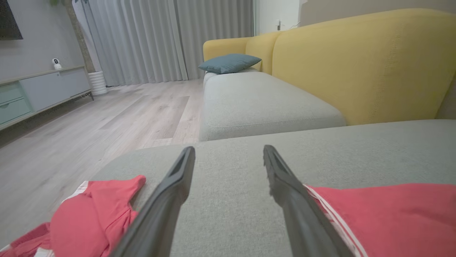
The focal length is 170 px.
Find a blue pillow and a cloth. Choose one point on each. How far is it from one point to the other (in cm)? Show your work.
Blue pillow: pixel (230, 63), depth ≈ 162.7 cm
Cloth: pixel (94, 216), depth ≈ 22.0 cm
Offset across the image ≈ 80.9 cm
Depth offset = 162.7 - 22.0 = 140.7 cm
Straight-line distance = sqrt(offset across the image^2 + depth offset^2) = sqrt(80.9^2 + 140.7^2) = 162.3 cm
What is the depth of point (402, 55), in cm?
50.5
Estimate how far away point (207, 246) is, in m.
0.208
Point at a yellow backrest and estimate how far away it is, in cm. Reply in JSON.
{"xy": [371, 61], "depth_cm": 56.8}
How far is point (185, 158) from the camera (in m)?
0.092
